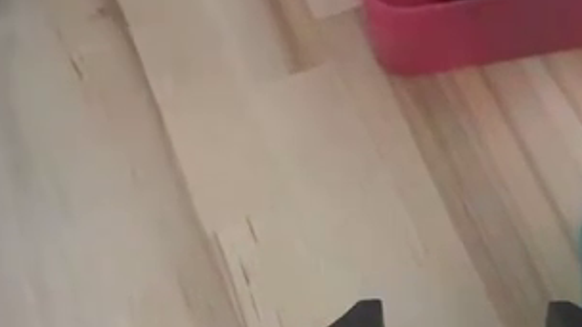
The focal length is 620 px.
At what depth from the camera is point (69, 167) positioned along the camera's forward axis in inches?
12.96

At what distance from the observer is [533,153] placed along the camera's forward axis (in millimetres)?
303

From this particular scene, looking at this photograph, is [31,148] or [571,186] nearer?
[571,186]

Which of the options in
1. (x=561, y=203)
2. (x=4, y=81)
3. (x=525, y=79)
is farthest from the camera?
(x=4, y=81)

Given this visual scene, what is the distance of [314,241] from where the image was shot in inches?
11.77

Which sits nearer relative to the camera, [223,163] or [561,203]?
[561,203]

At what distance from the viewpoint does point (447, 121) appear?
31.6 centimetres

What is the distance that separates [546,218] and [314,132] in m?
0.12

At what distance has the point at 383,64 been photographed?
32.8 cm

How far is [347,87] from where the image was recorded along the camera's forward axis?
330mm

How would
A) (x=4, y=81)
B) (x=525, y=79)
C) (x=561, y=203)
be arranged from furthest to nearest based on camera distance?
(x=4, y=81) → (x=525, y=79) → (x=561, y=203)

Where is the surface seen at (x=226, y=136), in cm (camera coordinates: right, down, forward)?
(-3.0, -1.3, 32.6)

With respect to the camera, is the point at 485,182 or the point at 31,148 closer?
the point at 485,182

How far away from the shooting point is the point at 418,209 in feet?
0.98

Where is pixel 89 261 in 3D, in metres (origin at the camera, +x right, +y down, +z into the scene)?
(-0.092, 0.046, 0.309)

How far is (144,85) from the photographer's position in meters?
0.34

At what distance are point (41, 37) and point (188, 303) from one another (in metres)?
0.17

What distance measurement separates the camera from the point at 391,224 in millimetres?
298

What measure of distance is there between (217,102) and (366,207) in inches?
3.74

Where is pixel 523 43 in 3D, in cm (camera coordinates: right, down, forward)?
(11.9, -6.3, 30.9)

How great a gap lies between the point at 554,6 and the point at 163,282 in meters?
0.22

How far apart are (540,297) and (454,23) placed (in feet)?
0.44

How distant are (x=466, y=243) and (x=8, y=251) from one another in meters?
0.21
